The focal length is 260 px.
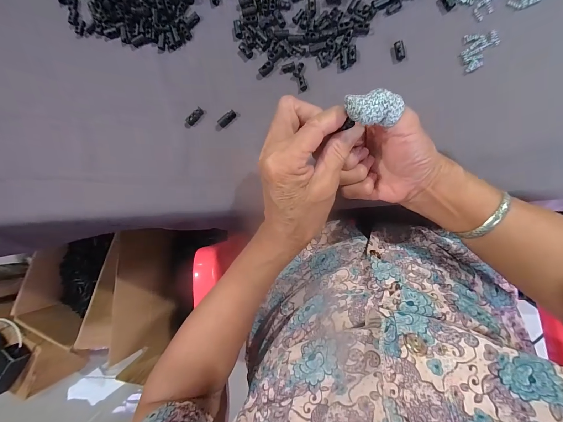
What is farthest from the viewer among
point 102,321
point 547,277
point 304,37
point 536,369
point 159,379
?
point 102,321

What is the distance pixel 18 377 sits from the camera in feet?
2.36

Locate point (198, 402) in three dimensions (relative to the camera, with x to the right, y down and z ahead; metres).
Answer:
(-0.082, 0.189, 0.258)

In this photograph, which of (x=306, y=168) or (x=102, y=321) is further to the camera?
(x=102, y=321)

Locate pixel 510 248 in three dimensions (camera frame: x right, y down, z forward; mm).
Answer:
(203, 34, 231)

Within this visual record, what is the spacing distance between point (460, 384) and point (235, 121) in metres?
0.32

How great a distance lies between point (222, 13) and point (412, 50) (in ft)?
0.78

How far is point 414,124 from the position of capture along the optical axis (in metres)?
0.20

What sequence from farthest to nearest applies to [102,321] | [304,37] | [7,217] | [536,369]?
[102,321]
[7,217]
[304,37]
[536,369]

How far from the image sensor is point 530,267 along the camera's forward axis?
0.23 metres

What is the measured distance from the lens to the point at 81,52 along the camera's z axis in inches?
20.88

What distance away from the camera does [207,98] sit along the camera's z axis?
0.33 metres

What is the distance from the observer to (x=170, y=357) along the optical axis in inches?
10.35

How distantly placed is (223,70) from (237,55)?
26 mm

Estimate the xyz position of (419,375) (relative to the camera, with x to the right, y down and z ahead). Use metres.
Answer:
(0.086, 0.103, 0.163)

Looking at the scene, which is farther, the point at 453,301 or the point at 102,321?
the point at 102,321

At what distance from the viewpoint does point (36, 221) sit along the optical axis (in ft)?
1.91

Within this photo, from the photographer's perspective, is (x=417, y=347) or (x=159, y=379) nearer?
(x=417, y=347)

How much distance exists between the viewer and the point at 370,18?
11.75 inches

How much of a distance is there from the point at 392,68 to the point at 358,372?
30.4 centimetres

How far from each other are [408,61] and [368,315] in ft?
0.90

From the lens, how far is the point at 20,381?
72.2 cm

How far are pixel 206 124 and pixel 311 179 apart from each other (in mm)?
189
